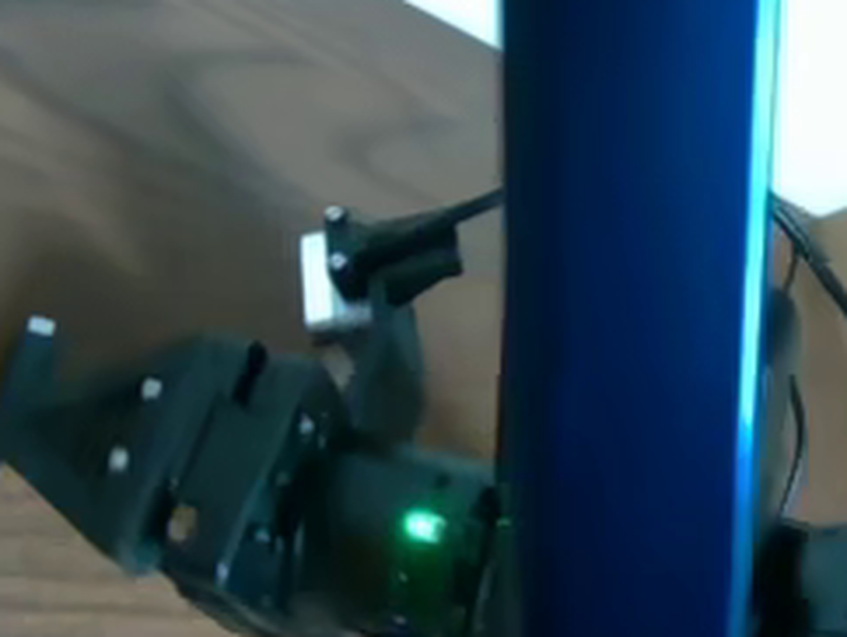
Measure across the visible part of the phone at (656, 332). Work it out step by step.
Physical size ~ 1.2 cm
Opposite edges: (505, 332), (757, 332)
Apparent size = 757 - 505 = 252 px
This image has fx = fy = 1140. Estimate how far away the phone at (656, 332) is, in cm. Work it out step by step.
Distance from the camera = focal length * physical size / apparent size = 1140 * 1.2 / 252 = 5.4 cm
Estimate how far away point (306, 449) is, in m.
0.309
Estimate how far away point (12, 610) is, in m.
0.355
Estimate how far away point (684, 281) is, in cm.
5.3
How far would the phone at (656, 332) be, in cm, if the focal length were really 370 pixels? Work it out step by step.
Distance from the camera = focal length * physical size / apparent size = 370 * 1.2 / 252 = 1.8 cm
